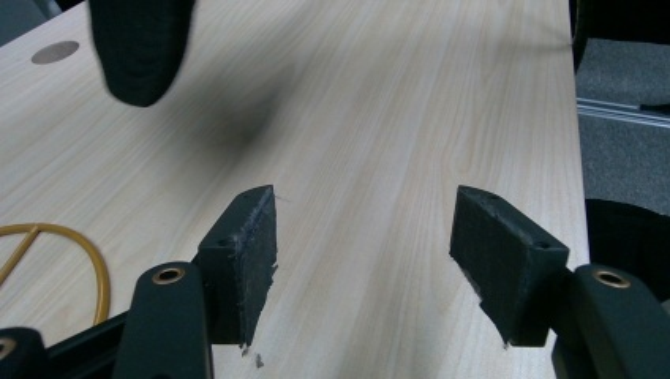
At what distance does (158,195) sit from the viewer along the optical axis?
232 mm

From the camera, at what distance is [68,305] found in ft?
0.61

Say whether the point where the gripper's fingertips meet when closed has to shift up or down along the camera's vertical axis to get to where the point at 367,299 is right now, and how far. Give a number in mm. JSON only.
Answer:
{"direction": "down", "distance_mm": 49}

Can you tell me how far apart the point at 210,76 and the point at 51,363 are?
0.988 ft

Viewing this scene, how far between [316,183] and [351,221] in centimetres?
3.8

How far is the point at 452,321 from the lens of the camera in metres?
0.17

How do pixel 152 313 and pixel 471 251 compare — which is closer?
pixel 152 313

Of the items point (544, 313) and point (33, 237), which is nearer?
point (544, 313)

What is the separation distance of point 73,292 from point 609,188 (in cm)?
120.6

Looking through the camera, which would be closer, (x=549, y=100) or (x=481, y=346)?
(x=481, y=346)

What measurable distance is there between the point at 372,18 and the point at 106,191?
0.30 meters

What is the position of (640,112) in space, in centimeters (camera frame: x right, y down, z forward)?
(102.2, -25.8, 113.9)

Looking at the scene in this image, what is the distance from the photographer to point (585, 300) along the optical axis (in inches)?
2.46

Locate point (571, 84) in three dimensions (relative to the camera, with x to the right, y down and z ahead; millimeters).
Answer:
(189, -84, 272)

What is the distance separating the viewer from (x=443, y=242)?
0.19m

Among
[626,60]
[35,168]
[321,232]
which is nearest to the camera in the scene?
[321,232]

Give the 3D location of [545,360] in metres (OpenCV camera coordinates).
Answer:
(0.094, 0.076, 0.152)

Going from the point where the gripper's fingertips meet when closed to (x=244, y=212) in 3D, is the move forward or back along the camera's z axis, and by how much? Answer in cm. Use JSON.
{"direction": "back", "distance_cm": 2.7}

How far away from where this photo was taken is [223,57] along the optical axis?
0.34 meters

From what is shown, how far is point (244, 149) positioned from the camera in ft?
0.83

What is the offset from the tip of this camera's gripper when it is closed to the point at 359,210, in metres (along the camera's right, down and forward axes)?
(0.005, 0.005, 0.098)

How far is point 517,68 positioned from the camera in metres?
0.29

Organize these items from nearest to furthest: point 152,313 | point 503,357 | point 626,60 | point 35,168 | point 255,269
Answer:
1. point 152,313
2. point 255,269
3. point 503,357
4. point 35,168
5. point 626,60

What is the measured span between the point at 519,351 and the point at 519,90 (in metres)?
0.20

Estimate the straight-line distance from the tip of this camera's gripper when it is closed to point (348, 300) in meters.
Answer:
0.08

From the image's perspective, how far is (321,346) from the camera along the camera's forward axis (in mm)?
164
